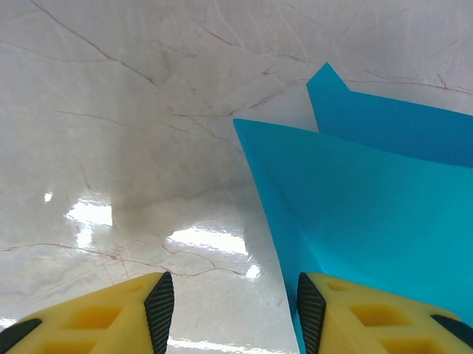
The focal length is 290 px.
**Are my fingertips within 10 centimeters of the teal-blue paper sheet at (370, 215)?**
yes

